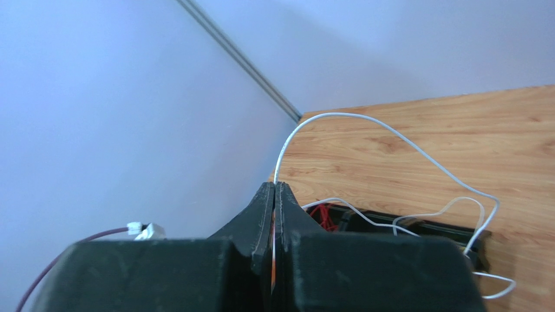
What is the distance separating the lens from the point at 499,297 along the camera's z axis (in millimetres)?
429

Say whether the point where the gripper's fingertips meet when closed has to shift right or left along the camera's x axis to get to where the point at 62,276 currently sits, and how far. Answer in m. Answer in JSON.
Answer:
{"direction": "left", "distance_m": 0.023}

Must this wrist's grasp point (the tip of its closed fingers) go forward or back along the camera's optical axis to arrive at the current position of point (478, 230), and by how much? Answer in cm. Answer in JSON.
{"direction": "forward", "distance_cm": 31.1}

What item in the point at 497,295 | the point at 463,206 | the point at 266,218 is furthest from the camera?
the point at 463,206

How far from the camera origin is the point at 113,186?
78.2cm

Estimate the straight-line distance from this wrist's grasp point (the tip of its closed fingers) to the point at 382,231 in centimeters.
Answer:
52.6

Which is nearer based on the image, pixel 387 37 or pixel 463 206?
pixel 463 206

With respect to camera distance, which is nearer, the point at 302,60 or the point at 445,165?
the point at 445,165

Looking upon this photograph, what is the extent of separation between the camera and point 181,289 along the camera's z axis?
3.0 cm

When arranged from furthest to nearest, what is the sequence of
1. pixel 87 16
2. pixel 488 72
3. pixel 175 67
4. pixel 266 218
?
pixel 175 67 → pixel 87 16 → pixel 488 72 → pixel 266 218

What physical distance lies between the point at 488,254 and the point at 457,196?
12.3cm

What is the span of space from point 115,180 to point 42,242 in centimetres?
21.7

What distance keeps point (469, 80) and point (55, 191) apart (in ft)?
3.43

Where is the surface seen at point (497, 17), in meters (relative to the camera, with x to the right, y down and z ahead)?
(0.406, -0.251, 0.503)

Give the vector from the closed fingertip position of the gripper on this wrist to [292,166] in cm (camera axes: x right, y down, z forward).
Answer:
(6.4, 2.2, 83.3)

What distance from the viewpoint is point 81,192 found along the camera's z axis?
0.74 meters

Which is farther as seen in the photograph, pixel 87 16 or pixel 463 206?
pixel 87 16

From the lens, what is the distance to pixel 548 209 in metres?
0.45

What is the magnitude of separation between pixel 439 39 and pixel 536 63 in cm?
17.9

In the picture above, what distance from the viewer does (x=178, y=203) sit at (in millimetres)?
894

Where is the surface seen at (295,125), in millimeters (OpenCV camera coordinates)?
(87, -121, 1129)

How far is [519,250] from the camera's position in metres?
0.45

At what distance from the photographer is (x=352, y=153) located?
81.9 cm

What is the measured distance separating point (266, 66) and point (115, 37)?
0.46m

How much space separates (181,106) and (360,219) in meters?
0.63

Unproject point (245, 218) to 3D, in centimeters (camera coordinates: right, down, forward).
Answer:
(-0.9, 2.1, 9.3)

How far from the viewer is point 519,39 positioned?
51.7 cm
